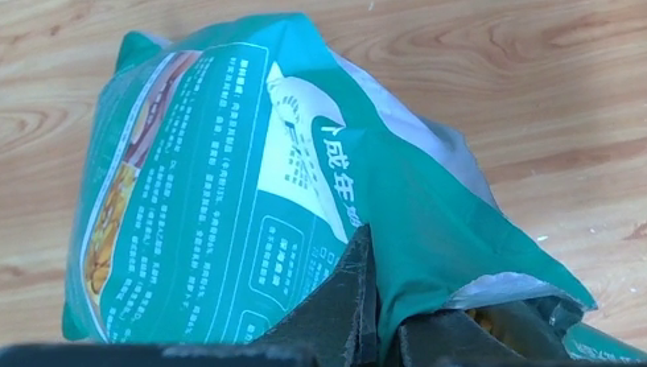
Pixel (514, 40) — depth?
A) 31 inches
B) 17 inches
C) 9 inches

B

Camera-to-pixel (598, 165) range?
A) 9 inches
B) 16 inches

B

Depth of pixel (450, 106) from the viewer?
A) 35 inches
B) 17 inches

B

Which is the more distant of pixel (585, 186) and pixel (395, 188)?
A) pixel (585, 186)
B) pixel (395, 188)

A

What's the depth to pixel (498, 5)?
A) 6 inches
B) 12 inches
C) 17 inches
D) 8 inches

C

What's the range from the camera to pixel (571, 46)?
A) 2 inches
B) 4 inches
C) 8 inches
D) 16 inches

D

